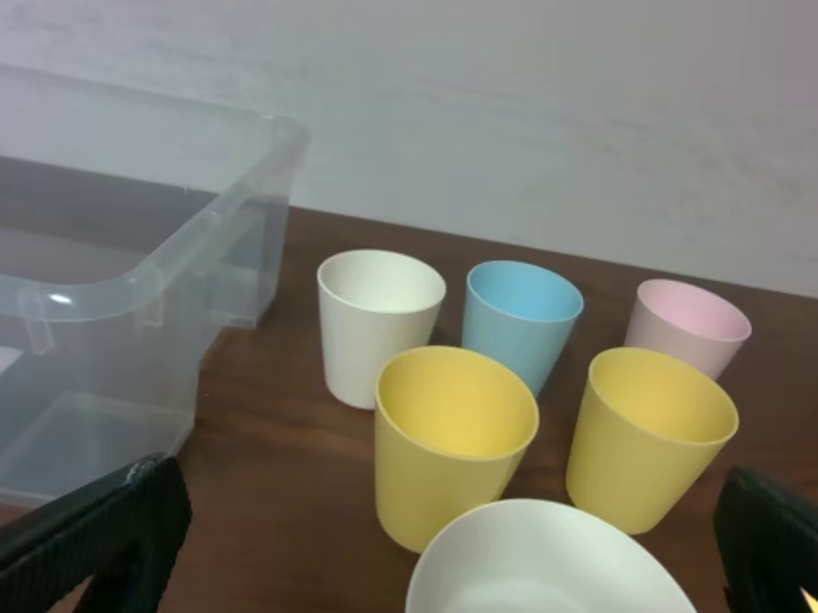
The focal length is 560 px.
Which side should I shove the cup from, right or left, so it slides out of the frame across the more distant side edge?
right

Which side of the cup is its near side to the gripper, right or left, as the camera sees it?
left

